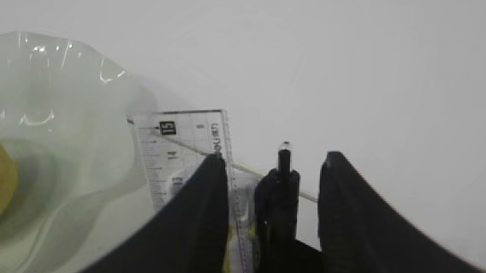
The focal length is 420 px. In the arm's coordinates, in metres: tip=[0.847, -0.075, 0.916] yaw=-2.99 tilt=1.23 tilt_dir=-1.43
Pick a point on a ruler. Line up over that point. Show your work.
Ruler: at (175, 139)
Spot straight below the gripper: (267, 222)
Gap right in the image: about -0.031 m
Gap up in the image: about 0.016 m
Image right, in the arm's axes = (cos(yaw), sin(yaw)) = (cos(-2.99), sin(-2.99)) = (-0.989, -0.151)
Image up, in the arm's axes = (-sin(yaw), cos(yaw)) = (0.151, -0.989)
Move = gap right * image right + gap up * image up = -0.031 * (-0.989, -0.151) + 0.016 * (0.151, -0.989) = (0.033, -0.011) m
Goal = tip + move = (0.847, -0.075) + (0.033, -0.011) = (0.880, -0.086) m
Distance to move = sqrt(0.033^2 + (-0.011)^2) = 0.035 m
Already lined up (within 0.02 m)? 0.035 >= 0.02, so no
